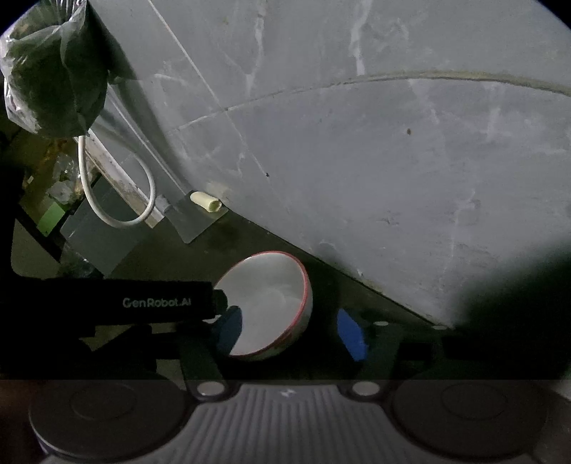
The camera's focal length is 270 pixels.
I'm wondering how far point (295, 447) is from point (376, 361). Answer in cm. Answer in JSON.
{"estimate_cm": 3.8}
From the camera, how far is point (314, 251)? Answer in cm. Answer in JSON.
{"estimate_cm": 20.5}
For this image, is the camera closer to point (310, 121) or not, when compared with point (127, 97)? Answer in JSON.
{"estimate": true}
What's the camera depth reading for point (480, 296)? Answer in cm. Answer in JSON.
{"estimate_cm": 8.5}
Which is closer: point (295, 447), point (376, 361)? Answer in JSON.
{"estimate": "point (295, 447)"}
